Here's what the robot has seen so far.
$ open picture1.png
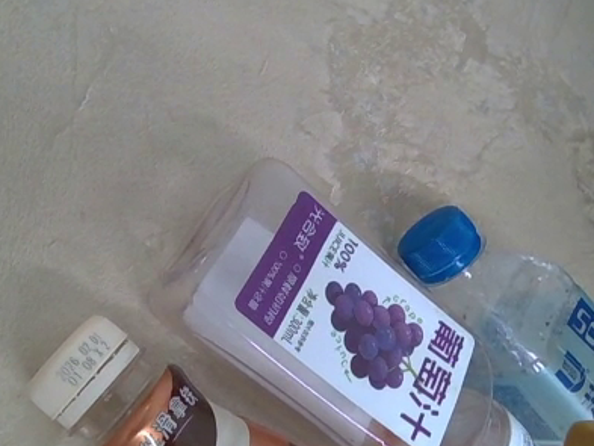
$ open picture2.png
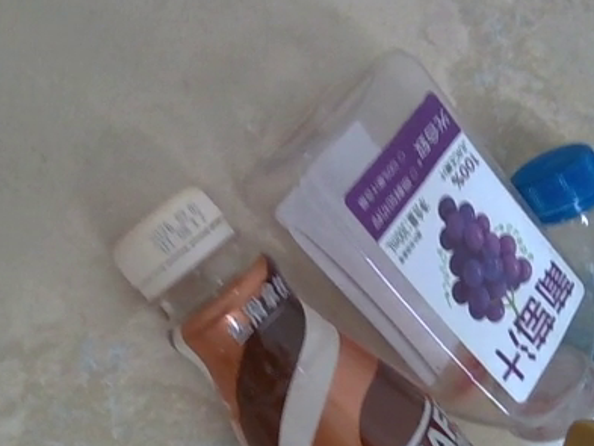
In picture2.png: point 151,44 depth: 18.8 cm.
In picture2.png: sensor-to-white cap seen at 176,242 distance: 15.2 cm.
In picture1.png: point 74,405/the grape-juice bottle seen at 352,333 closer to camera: Point 74,405.
